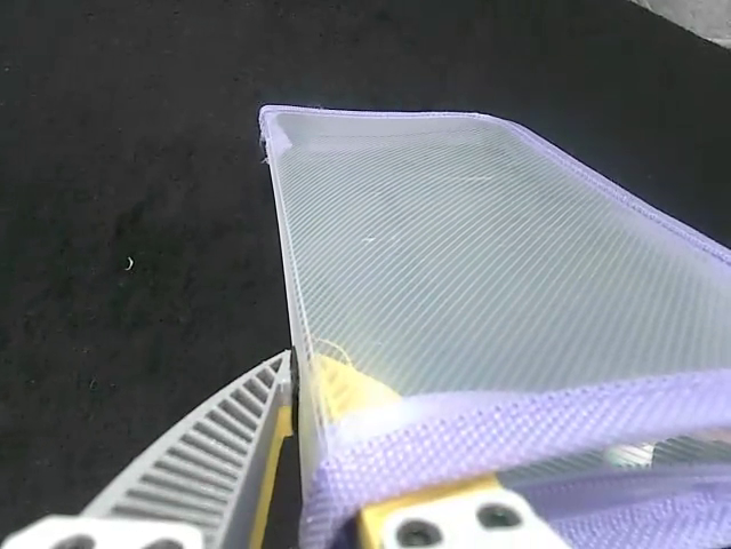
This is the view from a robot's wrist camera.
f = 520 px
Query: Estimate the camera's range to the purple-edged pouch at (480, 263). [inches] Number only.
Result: 8.9
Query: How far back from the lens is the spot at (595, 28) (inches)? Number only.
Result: 11.3
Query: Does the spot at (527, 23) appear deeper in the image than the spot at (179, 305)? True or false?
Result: True.
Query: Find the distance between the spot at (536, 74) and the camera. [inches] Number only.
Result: 11.0
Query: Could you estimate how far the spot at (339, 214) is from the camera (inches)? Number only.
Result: 9.3
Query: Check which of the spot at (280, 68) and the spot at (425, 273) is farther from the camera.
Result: spot at (280, 68)
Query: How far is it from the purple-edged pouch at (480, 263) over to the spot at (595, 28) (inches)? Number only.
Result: 6.4
